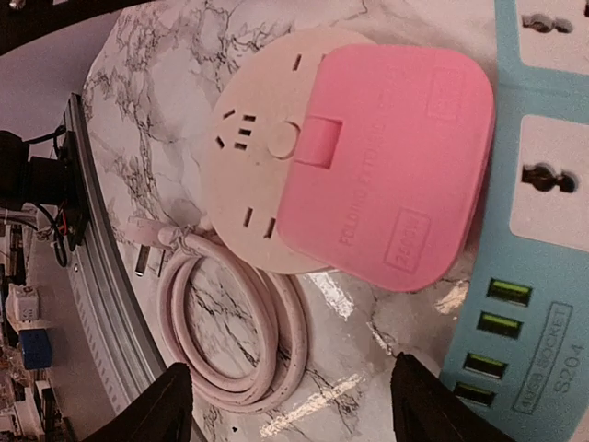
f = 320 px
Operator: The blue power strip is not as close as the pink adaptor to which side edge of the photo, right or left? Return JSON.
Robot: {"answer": "left"}
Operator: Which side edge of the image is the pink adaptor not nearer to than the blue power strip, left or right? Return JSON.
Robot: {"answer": "right"}
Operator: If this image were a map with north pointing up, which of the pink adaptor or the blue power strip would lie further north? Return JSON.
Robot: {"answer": "the pink adaptor"}
